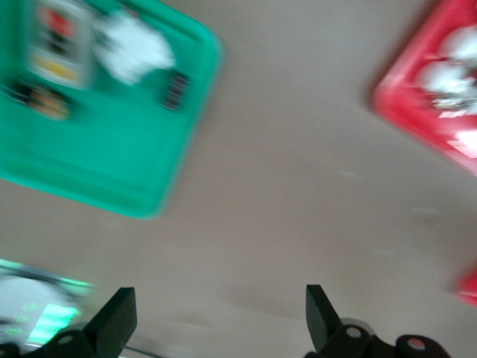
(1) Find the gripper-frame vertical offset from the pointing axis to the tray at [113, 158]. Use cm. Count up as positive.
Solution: +7.4
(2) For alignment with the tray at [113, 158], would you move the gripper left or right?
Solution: left
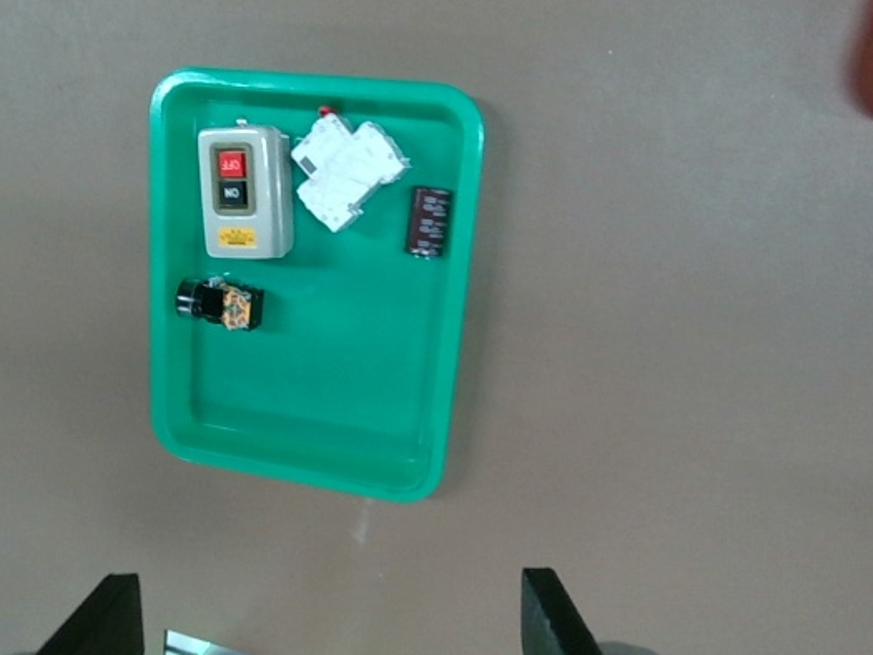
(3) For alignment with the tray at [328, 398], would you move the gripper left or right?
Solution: left
